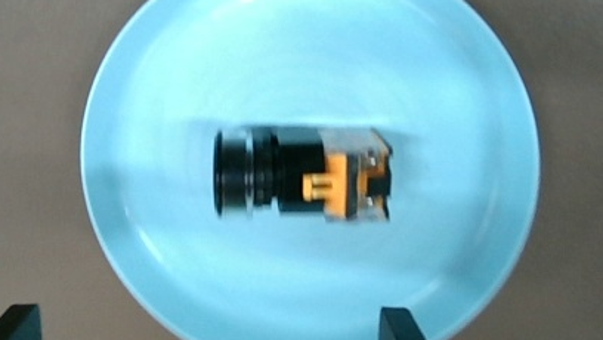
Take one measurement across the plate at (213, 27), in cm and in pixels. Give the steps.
Real size ≈ 18.4 cm
Edges: (100, 245), (518, 71)
Apparent size = √((518 - 100)² + (245 - 71)²) = 453 px
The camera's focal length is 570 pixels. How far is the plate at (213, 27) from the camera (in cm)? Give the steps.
Distance = focal length × real size / apparent size = 570 × 18.4 / 453 = 23.2 cm
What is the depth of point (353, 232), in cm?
25.0
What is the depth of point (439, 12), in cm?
21.5
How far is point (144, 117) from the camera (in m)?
0.25
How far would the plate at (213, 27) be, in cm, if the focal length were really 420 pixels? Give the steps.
Distance = focal length × real size / apparent size = 420 × 18.4 / 453 = 17.1 cm
